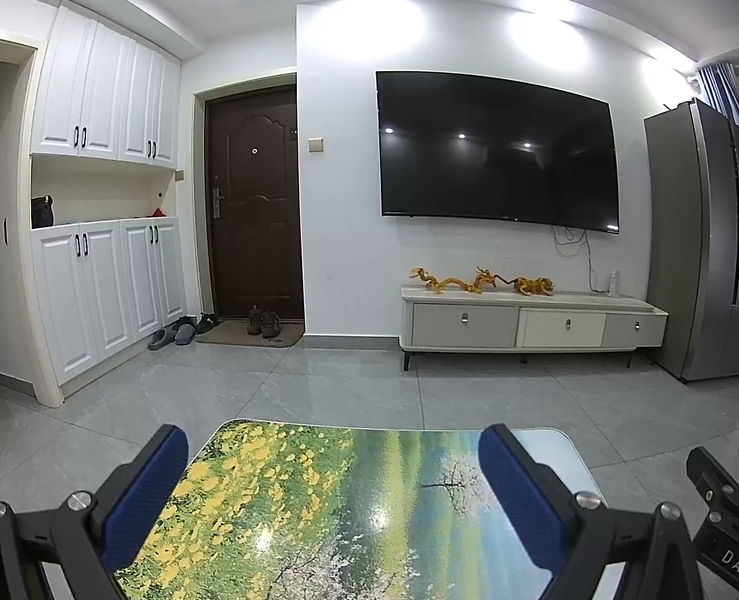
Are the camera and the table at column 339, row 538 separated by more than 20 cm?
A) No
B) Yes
B
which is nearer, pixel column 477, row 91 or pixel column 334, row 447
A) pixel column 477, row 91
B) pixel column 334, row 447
B
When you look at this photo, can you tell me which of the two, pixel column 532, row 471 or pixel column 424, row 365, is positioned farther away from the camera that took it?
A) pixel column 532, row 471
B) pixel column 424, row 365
B
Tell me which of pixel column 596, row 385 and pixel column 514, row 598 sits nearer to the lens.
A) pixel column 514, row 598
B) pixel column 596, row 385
A
